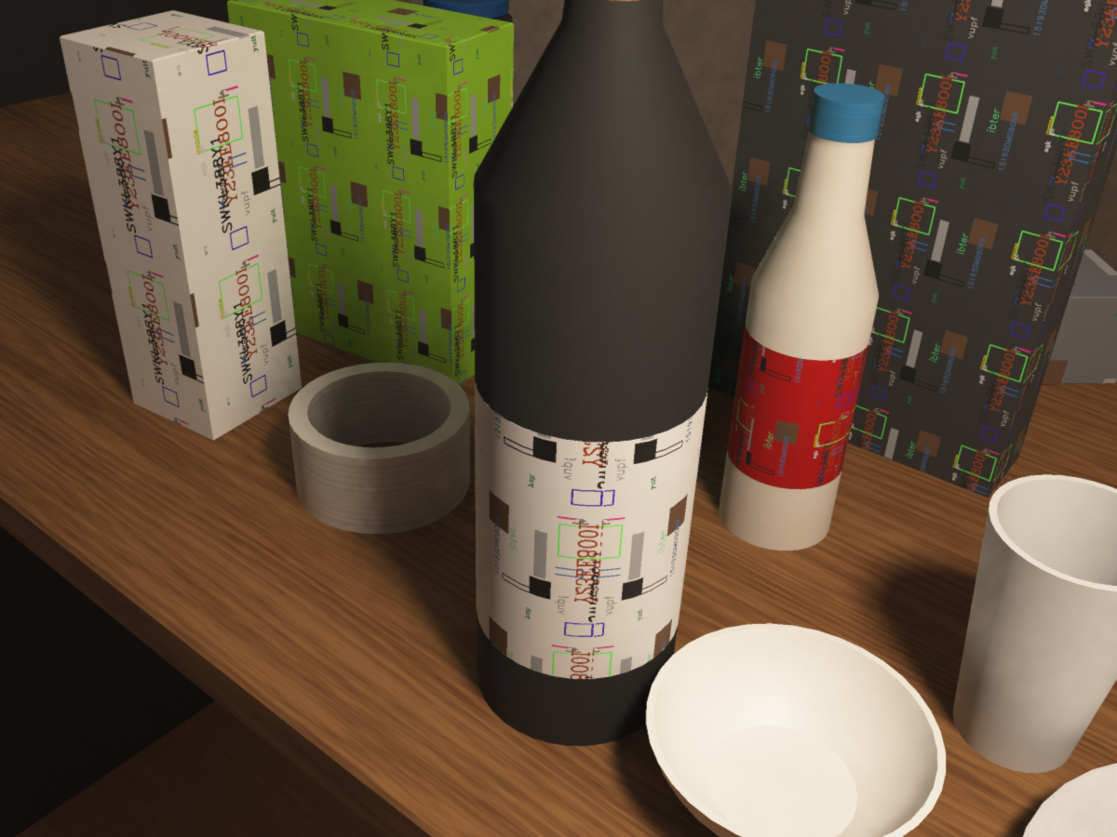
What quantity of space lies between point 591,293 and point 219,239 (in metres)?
0.319

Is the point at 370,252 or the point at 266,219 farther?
the point at 370,252

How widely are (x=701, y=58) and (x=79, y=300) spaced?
2622 mm

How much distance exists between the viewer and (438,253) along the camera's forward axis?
0.657 m

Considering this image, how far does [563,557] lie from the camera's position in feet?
1.361

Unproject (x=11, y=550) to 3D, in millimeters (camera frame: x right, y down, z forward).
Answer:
(-655, 158, 1336)

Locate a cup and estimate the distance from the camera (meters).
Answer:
(1040, 622), 0.418 meters

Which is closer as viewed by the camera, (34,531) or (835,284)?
(835,284)

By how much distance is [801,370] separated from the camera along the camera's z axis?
20.64 inches

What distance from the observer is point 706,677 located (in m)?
0.475

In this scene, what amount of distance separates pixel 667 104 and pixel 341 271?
1.314 ft

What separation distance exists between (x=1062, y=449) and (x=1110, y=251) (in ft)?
8.986

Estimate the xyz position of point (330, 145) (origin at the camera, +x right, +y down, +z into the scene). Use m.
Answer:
(-0.135, -0.162, 0.663)

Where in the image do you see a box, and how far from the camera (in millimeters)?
[383,167], 650 millimeters

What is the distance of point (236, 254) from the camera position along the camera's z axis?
2.021ft

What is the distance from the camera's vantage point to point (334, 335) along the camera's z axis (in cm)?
73.9

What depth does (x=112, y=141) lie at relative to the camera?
1.885 feet

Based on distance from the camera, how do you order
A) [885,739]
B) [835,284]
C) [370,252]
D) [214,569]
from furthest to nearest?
[370,252] → [214,569] → [835,284] → [885,739]

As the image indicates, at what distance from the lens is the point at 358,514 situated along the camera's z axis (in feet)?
1.891
